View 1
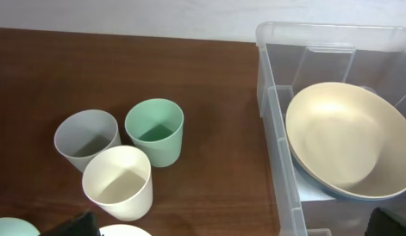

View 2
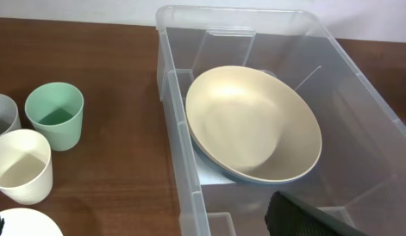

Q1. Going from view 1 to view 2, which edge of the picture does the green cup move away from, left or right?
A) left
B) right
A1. B)

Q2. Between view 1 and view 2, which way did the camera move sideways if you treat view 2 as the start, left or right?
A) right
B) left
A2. B)

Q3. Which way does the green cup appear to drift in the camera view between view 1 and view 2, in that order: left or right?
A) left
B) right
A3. A)

